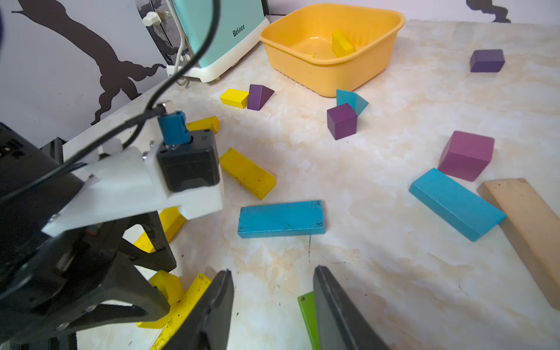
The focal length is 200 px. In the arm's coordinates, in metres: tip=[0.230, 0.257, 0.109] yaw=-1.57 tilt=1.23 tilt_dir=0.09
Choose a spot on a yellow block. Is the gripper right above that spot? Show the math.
Yellow block: at (242, 169)
Going straight down, the gripper lands at: (301, 316)
Offset right in the picture: about -0.062 m
Offset up in the picture: about 0.149 m
Picture right, in the arm's axes = (cos(yaw), sin(yaw)) = (cos(-1.57), sin(-1.57)) = (0.001, -1.000)
Picture up, in the arm's axes = (-sin(yaw), cos(yaw)) = (1.000, 0.001)
Move = offset right * picture right + offset up * picture up = -0.062 * (0.001, -1.000) + 0.149 * (1.000, 0.001) = (0.149, 0.062) m
New position = tip + move = (0.230, 0.257) + (0.149, 0.062) = (0.379, 0.319) m
Length of the move = sqrt(0.149^2 + 0.062^2) = 0.161 m
Lined up (within 0.02 m)? 0.161 >= 0.02, so no
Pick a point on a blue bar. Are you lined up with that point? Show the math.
Blue bar: at (286, 219)
Going straight down, the gripper lands at: (301, 316)
Offset right in the picture: about -0.005 m
Offset up in the picture: about 0.075 m
Picture right, in the arm's axes = (cos(yaw), sin(yaw)) = (cos(-1.57), sin(-1.57)) = (0.001, -1.000)
Picture up, in the arm's axes = (-sin(yaw), cos(yaw)) = (1.000, 0.001)
Move = offset right * picture right + offset up * picture up = -0.005 * (0.001, -1.000) + 0.075 * (1.000, 0.001) = (0.075, 0.005) m
New position = tip + move = (0.230, 0.257) + (0.075, 0.005) = (0.305, 0.262) m
Length of the move = sqrt(0.075^2 + 0.005^2) = 0.075 m
Lined up (within 0.02 m)? 0.075 >= 0.02, so no
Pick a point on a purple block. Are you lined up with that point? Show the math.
Purple block: at (465, 158)
Going straight down, the gripper lands at: (301, 316)
Offset right in the picture: about 0.168 m
Offset up in the picture: about 0.104 m
Picture right, in the arm's axes = (cos(yaw), sin(yaw)) = (cos(-1.57), sin(-1.57)) = (0.001, -1.000)
Picture up, in the arm's axes = (-sin(yaw), cos(yaw)) = (1.000, 0.001)
Move = offset right * picture right + offset up * picture up = 0.168 * (0.001, -1.000) + 0.104 * (1.000, 0.001) = (0.104, -0.168) m
New position = tip + move = (0.230, 0.257) + (0.104, -0.168) = (0.334, 0.089) m
Length of the move = sqrt(0.104^2 + (-0.168)^2) = 0.198 m
Lined up (within 0.02 m)? 0.198 >= 0.02, so no
